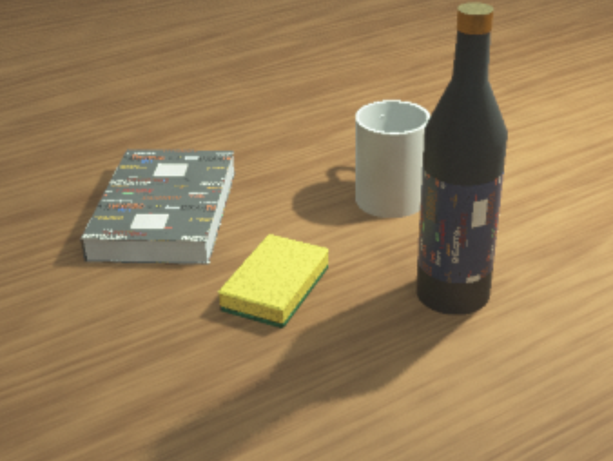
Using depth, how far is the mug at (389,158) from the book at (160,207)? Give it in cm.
26.3
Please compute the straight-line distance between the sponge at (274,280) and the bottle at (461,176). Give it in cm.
22.2
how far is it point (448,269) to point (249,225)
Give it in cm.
27.0
